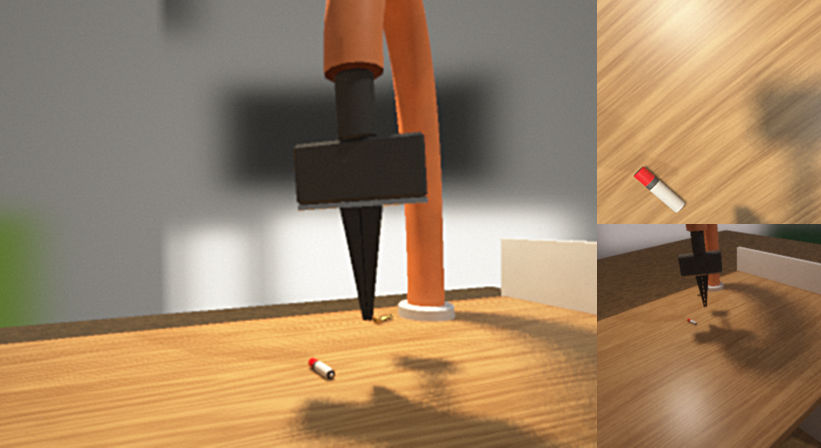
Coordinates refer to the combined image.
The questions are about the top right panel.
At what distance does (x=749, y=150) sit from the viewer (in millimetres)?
190

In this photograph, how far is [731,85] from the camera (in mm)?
181

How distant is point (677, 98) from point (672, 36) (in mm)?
41

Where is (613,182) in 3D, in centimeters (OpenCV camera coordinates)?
(-7.4, 5.7, 20.4)

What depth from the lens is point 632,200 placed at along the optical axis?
0.207 m

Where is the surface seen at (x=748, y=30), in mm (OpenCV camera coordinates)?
(27, -54, 172)

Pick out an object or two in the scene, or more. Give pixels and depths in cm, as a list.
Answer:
- battery (659, 189): 19.2 cm

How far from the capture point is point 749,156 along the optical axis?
191 millimetres

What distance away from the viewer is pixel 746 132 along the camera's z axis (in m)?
0.187

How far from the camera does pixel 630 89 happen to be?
187mm

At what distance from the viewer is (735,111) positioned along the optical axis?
0.185 m

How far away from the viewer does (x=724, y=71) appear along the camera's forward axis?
17.9cm
